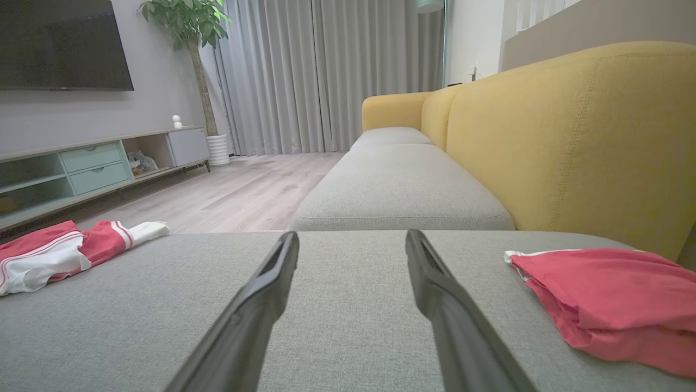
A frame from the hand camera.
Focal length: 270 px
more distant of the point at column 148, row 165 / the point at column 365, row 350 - the point at column 148, row 165
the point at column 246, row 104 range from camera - 369 cm
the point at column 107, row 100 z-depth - 217 cm
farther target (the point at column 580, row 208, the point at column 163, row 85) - the point at column 163, row 85
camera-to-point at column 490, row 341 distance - 6 cm
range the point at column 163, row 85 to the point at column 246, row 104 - 110 cm
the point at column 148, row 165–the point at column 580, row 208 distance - 297 cm
